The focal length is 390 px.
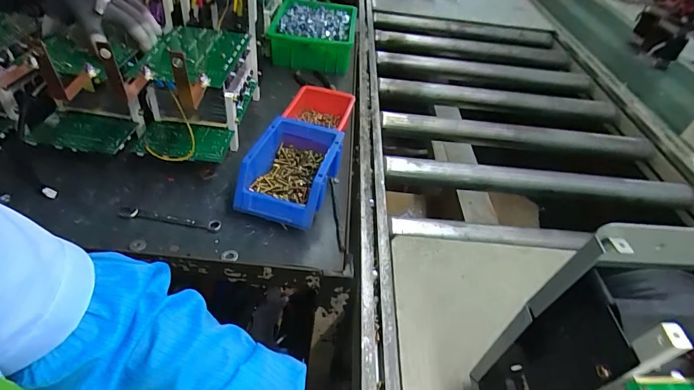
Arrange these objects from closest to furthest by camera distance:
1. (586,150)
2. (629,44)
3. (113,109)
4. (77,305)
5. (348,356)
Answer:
(77,305) → (113,109) → (348,356) → (586,150) → (629,44)

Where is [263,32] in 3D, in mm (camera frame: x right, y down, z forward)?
(-174, -337, 816)

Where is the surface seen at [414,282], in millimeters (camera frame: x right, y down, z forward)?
(84, 110, 495)

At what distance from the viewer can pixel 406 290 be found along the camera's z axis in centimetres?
48.5

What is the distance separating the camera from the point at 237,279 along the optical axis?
0.480m

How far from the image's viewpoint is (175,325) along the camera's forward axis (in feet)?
0.944

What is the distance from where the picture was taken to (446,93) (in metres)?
0.926

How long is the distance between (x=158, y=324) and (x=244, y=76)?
1.573ft

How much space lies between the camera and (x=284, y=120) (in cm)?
56.9

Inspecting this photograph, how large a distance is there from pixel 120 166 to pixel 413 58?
72.0cm

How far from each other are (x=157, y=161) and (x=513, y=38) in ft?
3.499

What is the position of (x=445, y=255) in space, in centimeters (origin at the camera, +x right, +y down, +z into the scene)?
(13.3, 8.1, 53.2)

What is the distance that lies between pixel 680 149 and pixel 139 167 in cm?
98.8

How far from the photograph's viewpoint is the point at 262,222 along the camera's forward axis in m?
0.511

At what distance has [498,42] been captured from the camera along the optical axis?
46.36 inches

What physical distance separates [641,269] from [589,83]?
0.929 m

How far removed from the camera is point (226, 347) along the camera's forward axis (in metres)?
0.296

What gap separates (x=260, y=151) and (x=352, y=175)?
16.3cm

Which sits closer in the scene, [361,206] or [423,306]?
[423,306]

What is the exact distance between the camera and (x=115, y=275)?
271 mm

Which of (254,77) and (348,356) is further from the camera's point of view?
(348,356)

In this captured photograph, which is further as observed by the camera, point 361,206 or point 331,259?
point 361,206

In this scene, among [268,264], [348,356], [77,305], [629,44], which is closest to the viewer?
[77,305]
